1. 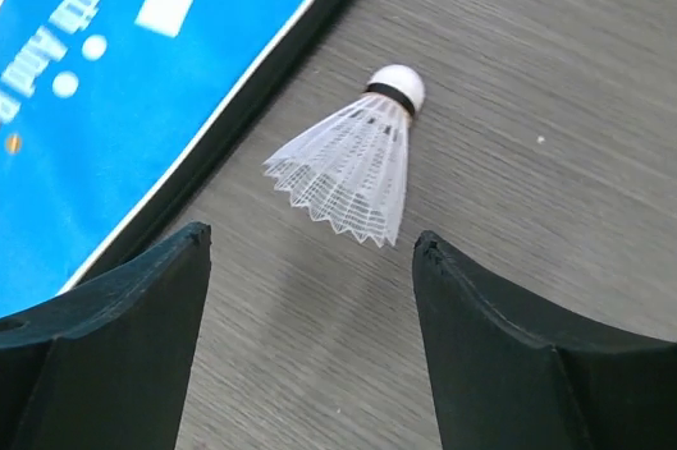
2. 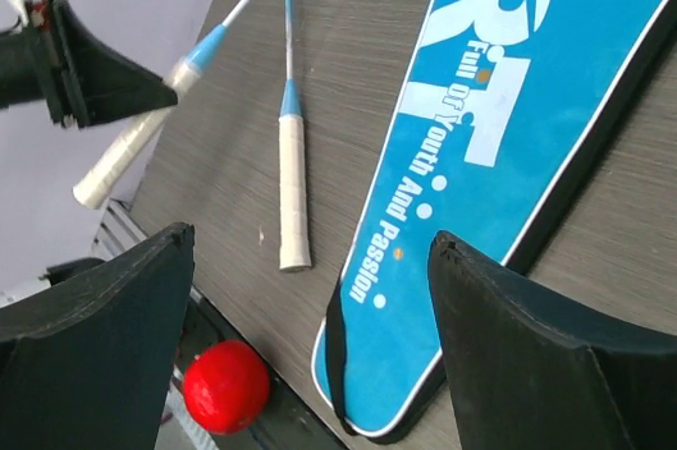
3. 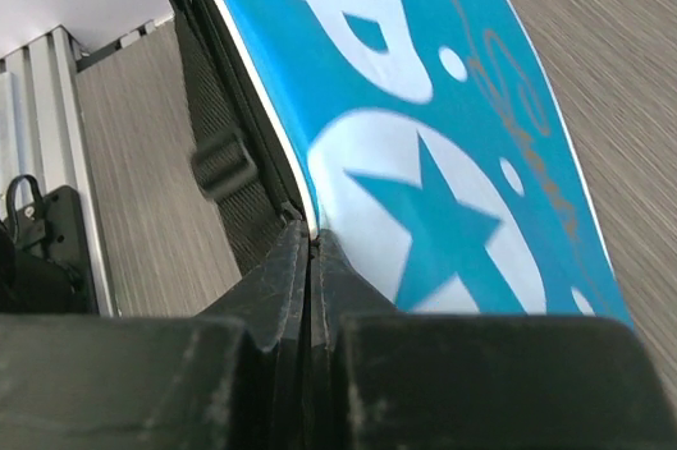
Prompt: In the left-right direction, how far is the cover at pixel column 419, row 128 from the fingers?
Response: 4.2 centimeters right.

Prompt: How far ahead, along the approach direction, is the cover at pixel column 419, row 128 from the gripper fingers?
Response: Roughly 5.8 centimeters.

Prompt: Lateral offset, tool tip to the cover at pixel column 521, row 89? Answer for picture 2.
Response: 14.5 centimeters right.

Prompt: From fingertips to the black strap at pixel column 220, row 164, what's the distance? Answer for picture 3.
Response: Roughly 3.9 centimeters.

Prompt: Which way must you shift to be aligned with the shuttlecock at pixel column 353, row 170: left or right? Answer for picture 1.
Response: Right.

